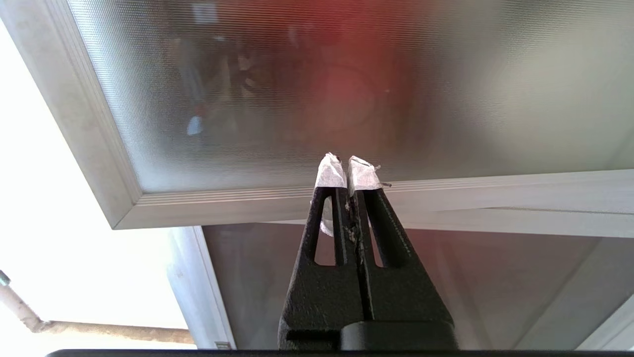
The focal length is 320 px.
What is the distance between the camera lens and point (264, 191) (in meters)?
0.33

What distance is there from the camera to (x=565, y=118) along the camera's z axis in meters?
0.29

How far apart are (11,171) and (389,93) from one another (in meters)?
0.74

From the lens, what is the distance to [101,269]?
788 mm

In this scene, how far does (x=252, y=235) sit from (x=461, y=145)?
24.5cm

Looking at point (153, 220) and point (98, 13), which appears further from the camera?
point (153, 220)

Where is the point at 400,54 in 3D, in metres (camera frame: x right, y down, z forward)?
(0.069, -0.106, 0.268)

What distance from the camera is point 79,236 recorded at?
2.350 feet

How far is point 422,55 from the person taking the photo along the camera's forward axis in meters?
0.27

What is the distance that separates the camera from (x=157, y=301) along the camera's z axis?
2.829 feet

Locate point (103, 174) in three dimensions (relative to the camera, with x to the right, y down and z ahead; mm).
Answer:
(-201, -5, 294)

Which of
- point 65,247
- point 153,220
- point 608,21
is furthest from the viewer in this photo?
point 65,247

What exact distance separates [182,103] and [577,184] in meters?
0.39

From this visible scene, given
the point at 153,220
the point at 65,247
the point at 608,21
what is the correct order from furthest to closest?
the point at 65,247 → the point at 153,220 → the point at 608,21

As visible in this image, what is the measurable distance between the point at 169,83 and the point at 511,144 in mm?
323

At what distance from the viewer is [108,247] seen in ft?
2.41

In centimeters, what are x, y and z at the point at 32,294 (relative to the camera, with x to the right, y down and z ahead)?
(-80.8, 32.3, 88.4)

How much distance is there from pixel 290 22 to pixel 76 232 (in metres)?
0.74

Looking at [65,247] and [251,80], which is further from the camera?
[65,247]

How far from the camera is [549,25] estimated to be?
247 mm

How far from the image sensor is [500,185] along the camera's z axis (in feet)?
1.03

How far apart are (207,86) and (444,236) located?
287mm
